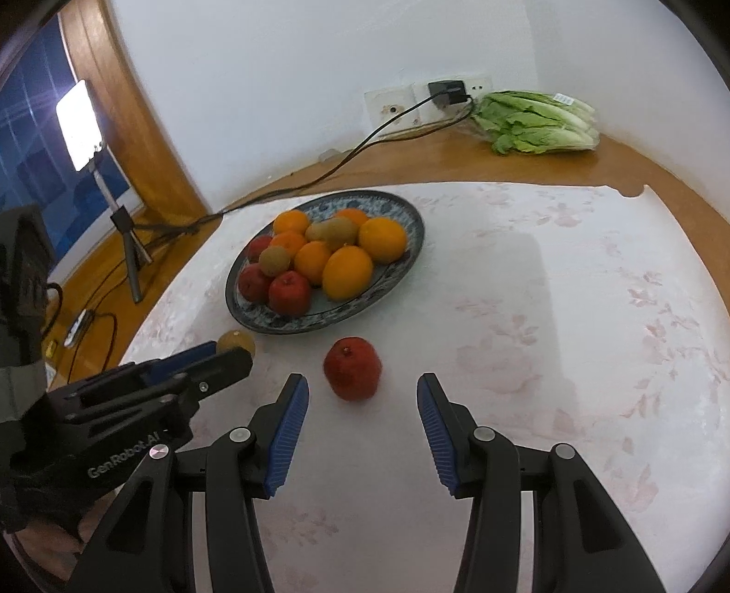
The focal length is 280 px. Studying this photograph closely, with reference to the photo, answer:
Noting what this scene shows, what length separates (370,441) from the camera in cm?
13.5

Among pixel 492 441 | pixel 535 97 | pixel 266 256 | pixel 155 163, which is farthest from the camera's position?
pixel 155 163

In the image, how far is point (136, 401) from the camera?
8.4cm

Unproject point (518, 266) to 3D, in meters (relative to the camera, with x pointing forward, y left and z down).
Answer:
(0.183, -0.111, -0.023)

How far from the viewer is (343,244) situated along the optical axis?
0.198 meters

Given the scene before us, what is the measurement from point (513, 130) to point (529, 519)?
0.428 meters

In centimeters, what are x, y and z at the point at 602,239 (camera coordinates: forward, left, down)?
(17.2, -19.7, -5.0)

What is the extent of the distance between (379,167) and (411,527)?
0.394 m

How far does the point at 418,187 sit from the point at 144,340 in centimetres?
35.5

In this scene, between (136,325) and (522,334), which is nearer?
(522,334)

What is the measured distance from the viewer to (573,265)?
0.550 feet

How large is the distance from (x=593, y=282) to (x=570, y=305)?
32mm

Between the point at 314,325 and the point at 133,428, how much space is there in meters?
0.127

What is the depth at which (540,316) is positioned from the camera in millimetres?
153

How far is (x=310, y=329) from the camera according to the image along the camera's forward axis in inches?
6.90

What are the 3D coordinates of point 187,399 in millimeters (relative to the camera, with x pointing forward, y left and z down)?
(100, 77, 44)

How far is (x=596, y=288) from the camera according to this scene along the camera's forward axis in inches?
5.86

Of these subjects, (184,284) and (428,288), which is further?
(184,284)

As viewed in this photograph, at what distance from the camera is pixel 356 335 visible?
184 mm

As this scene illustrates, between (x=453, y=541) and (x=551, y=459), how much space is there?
7.2cm

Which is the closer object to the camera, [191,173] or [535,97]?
[535,97]

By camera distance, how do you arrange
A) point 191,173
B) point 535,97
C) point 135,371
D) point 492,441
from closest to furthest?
point 492,441, point 135,371, point 535,97, point 191,173

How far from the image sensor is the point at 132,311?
329mm
